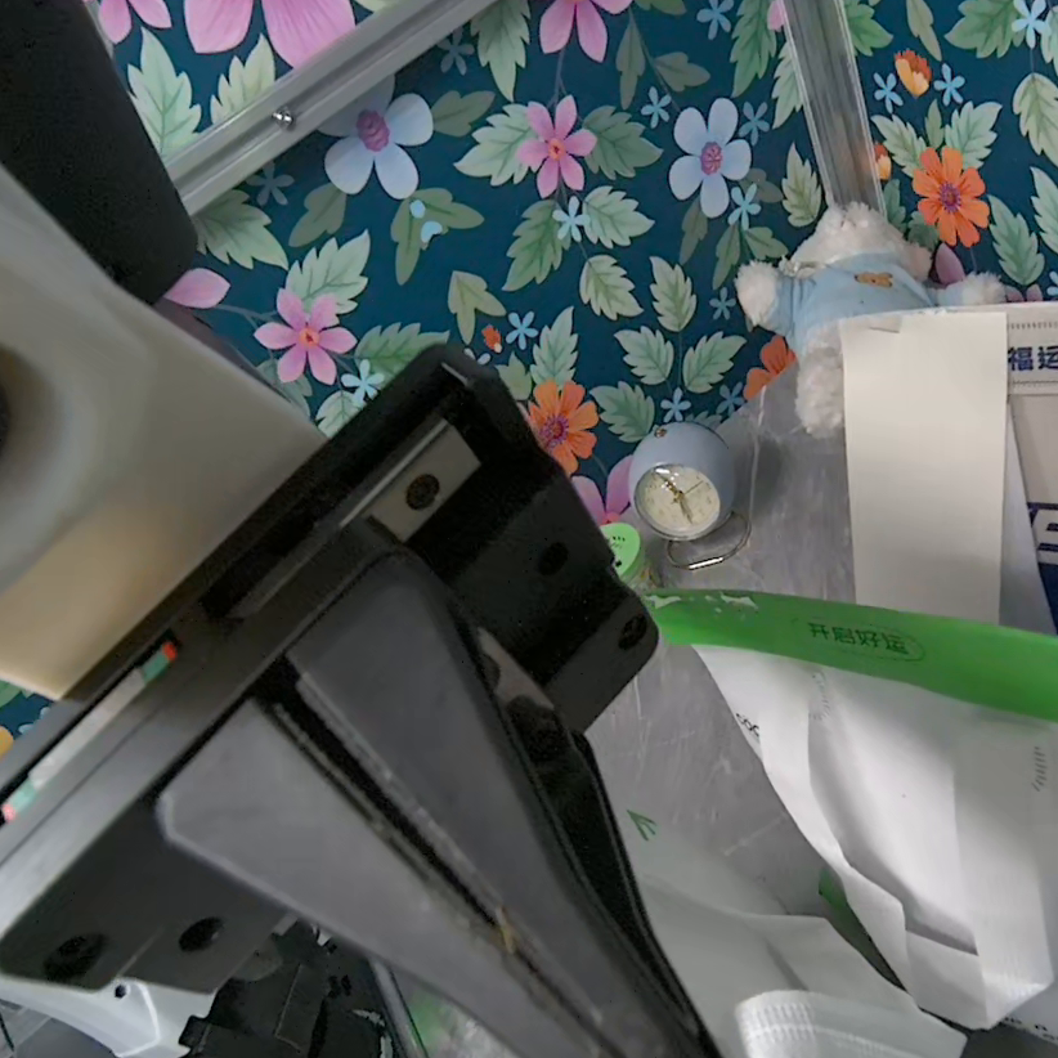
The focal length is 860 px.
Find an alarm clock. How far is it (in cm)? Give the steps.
Location: (682, 467)
Edge pixels: (632, 482), (735, 482)
Apparent span = 735 − 632 = 103 px
Physical span ≈ 8.2 cm
Depth = focal length × physical span ÷ apparent span = 860 × 8.2 ÷ 103 = 68.5 cm
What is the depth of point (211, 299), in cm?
63.2
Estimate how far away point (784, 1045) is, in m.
0.24
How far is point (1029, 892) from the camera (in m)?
0.28
